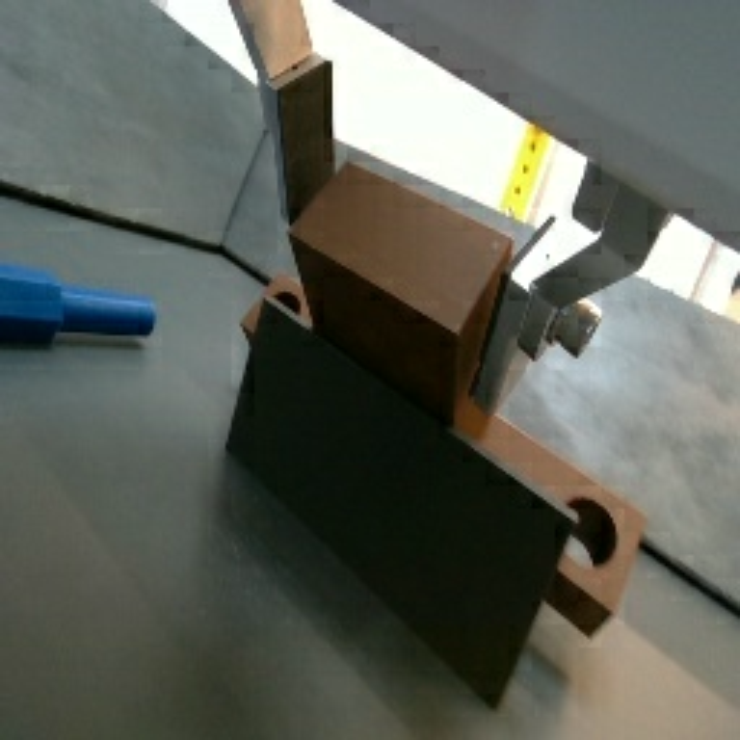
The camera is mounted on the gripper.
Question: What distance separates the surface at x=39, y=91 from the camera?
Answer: 354 mm

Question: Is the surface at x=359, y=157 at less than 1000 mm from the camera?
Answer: yes

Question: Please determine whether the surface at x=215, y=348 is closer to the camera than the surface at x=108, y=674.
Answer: no

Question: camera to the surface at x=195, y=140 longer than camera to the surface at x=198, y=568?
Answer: yes

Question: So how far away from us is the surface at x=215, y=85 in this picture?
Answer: 539 mm

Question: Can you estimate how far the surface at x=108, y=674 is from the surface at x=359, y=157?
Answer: 528 mm

